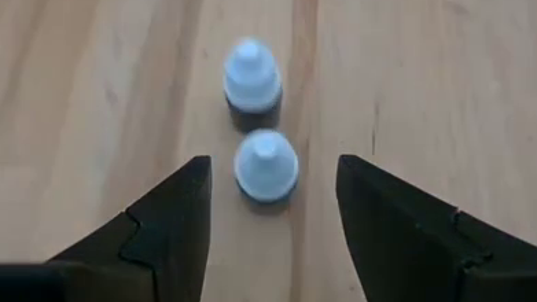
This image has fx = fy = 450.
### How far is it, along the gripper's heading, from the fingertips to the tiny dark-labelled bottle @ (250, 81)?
about 27mm

